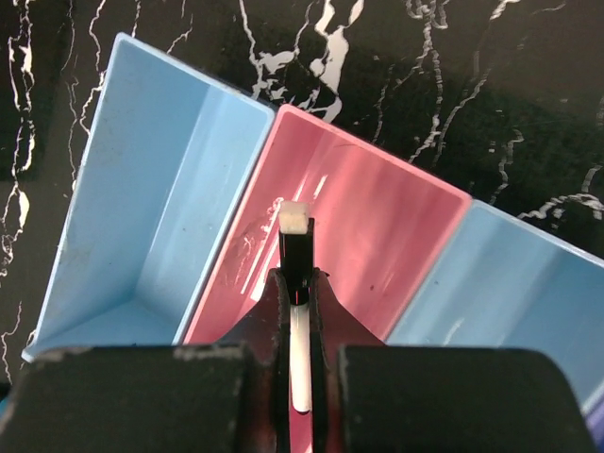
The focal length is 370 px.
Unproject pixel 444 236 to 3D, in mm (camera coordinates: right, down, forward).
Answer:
(48, 2, 127)

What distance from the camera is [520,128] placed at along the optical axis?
0.592ft

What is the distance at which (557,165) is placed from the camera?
18.0 cm

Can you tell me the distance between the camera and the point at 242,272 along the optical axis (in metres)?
0.20

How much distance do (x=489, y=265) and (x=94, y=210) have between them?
0.664 feet

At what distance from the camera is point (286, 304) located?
0.348 feet

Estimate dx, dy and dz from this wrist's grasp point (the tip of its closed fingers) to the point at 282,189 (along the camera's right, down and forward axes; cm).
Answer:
(-1.0, -4.0, 3.8)

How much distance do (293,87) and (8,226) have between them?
236 mm

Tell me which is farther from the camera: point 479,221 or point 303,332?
point 479,221

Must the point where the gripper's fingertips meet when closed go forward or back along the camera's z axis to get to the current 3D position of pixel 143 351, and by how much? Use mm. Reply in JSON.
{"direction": "back", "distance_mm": 116}

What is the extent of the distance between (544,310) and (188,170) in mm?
212

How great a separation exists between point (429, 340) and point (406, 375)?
0.20 meters

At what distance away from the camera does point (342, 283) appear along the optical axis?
21.4 cm

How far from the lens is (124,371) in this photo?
1.27 inches

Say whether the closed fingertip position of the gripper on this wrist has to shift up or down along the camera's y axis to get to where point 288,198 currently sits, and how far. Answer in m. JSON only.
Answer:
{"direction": "up", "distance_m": 0.037}

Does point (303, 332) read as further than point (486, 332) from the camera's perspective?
No

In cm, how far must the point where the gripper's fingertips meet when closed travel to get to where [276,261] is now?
7.4

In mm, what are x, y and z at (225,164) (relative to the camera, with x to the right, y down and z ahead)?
(-47, -39, 216)

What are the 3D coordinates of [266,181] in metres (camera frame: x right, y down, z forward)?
(-0.016, -0.020, 0.153)

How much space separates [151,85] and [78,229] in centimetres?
7.7

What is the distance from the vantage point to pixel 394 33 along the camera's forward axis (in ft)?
0.61

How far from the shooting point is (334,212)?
0.677 feet

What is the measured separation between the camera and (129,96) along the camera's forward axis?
16.3 centimetres

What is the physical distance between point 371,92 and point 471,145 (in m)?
0.06

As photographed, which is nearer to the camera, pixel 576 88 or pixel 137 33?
pixel 576 88

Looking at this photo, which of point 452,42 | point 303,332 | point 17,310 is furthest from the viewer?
point 17,310

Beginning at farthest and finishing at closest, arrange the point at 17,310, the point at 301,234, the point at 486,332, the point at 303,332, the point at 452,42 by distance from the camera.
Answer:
the point at 17,310 > the point at 486,332 > the point at 452,42 > the point at 301,234 > the point at 303,332
